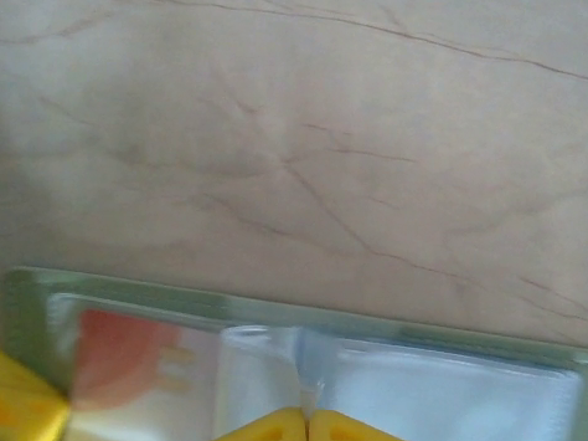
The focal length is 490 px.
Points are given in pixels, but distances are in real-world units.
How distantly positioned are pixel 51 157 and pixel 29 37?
2.9cm

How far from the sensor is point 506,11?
0.11 metres

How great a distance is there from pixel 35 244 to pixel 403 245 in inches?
3.70

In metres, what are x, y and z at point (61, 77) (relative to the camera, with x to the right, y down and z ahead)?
(-0.057, -0.035, 0.121)

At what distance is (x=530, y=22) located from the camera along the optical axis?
0.11 metres

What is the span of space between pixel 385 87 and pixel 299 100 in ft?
0.07

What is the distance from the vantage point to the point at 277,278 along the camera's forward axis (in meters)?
0.12

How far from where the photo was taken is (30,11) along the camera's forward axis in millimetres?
120

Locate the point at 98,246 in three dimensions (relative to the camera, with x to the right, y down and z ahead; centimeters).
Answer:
(-5.0, 0.7, 12.5)

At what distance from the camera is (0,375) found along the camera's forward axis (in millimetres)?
113

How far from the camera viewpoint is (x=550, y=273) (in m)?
0.12

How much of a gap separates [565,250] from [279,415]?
0.08m

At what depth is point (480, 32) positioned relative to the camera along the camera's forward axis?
113mm

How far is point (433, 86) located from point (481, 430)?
3.33 inches

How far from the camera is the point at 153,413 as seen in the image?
121mm

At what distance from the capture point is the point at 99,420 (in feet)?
0.40

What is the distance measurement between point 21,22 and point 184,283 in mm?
74

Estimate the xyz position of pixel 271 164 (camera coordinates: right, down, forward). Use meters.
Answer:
(-0.006, -0.013, 0.119)
